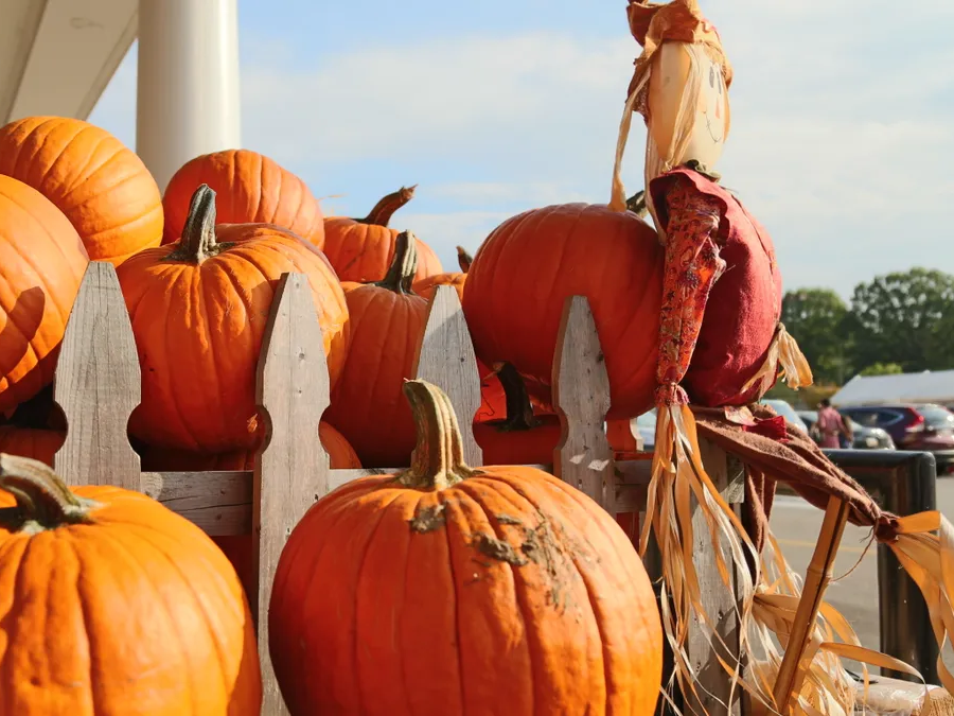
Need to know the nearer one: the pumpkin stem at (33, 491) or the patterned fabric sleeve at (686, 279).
pumpkin stem
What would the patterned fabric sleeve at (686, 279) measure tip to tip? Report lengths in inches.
9.4
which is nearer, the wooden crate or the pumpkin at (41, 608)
pumpkin
